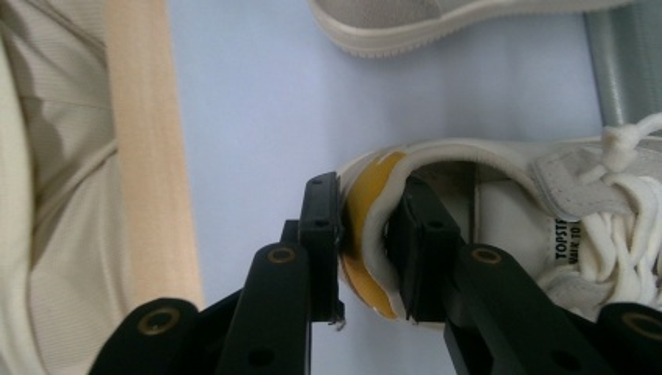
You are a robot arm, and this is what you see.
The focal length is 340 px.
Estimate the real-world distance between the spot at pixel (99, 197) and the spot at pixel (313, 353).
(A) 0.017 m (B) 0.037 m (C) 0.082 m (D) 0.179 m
(D) 0.179 m
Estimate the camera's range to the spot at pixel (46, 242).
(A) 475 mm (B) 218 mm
(B) 218 mm
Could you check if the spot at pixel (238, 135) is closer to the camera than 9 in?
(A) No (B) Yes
(B) Yes
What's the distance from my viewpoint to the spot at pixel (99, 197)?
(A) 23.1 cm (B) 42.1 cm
(A) 23.1 cm
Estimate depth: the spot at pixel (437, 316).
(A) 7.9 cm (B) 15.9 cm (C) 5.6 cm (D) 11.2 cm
(A) 7.9 cm
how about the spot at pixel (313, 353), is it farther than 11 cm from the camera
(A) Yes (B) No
(A) Yes
